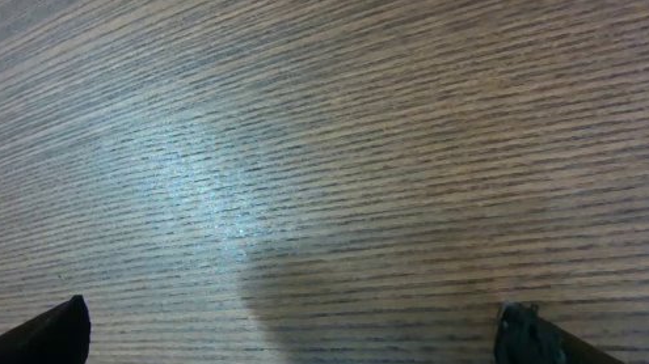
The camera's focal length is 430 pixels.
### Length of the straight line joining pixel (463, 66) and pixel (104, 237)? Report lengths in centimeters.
12.7 cm

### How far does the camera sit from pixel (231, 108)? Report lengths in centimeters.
12.7 cm

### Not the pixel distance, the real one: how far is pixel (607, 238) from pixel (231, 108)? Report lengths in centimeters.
10.1 cm

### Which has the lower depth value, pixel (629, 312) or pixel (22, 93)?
Pixel (629, 312)

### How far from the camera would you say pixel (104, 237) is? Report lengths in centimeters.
14.4 cm

